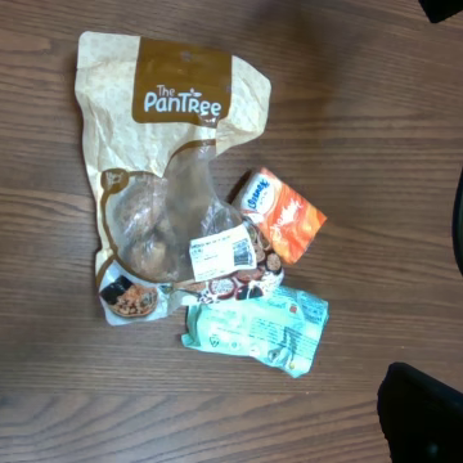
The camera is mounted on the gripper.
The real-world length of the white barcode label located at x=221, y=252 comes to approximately 46 mm.
